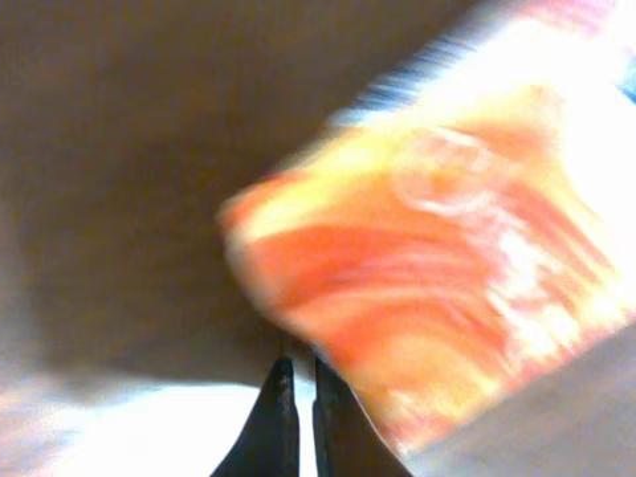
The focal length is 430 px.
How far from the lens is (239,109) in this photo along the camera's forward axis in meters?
0.078

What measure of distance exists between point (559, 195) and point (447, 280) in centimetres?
2.8

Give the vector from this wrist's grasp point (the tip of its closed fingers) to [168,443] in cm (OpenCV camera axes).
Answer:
(-2.8, 1.2, 0.0)

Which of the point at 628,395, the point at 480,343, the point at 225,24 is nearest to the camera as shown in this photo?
the point at 225,24

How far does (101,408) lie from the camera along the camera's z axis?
0.292ft

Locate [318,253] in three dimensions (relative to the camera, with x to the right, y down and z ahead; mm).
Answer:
(0, 3, 84)

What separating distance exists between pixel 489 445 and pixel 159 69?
0.395 ft

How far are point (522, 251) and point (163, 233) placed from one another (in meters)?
0.072

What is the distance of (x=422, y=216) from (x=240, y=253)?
0.036 m

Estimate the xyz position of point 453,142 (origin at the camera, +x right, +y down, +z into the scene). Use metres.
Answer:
(0.026, -0.018, 0.083)

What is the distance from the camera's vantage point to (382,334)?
0.090 m

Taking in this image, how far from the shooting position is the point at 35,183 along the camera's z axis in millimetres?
74

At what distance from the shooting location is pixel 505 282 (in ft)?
0.302

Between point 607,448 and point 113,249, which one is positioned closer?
point 113,249

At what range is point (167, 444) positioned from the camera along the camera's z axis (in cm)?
9.5

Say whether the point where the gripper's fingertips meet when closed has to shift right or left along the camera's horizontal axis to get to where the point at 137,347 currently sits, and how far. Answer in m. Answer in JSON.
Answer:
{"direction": "left", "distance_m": 0.032}

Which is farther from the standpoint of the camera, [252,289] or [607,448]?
[607,448]

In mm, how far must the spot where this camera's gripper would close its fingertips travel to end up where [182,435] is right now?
27

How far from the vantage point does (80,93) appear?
0.234 feet

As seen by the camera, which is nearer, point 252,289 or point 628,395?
point 252,289

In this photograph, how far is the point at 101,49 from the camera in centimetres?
7.0

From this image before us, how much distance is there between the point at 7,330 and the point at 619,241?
0.127m

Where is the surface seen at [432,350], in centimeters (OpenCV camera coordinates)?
(2.4, 2.4, 9.3)

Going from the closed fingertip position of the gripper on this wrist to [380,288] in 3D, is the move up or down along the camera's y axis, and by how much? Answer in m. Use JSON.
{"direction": "up", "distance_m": 0.024}

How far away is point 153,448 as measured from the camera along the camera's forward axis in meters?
0.094

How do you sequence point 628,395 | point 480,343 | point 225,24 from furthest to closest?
point 628,395, point 480,343, point 225,24

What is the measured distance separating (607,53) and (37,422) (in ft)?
0.444
